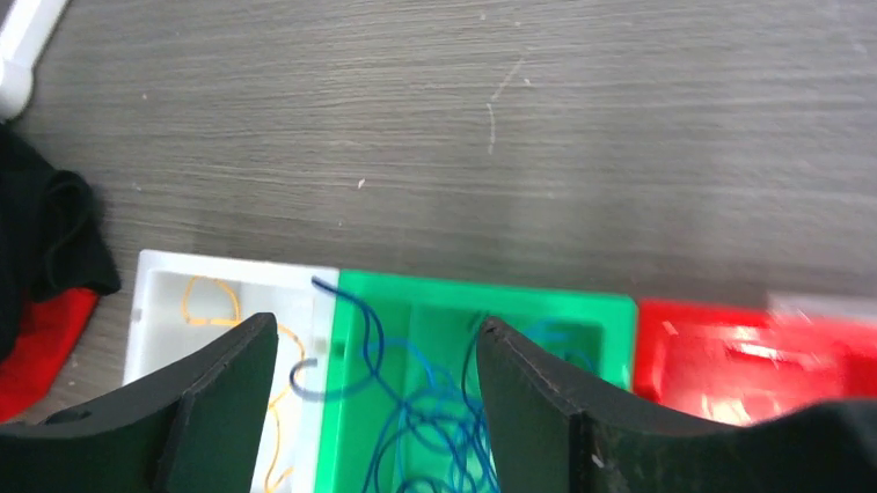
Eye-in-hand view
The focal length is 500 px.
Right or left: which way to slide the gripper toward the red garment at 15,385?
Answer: left
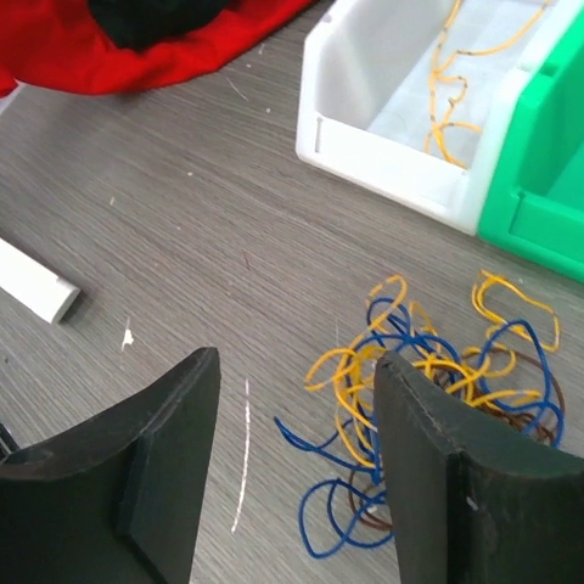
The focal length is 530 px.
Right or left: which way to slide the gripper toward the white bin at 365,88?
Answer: right
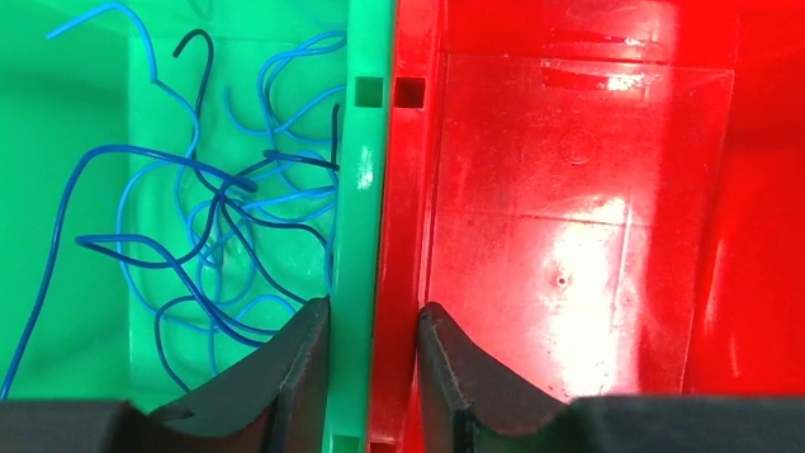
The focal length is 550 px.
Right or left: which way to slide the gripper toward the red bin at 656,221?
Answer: right
